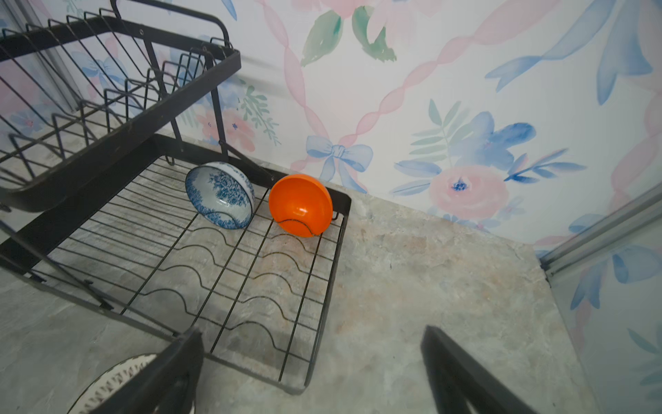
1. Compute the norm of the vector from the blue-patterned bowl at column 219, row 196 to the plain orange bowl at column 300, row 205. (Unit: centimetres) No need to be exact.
15 cm.
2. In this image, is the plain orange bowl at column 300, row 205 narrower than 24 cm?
Yes.
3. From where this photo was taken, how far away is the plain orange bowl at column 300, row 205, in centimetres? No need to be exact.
41 cm.
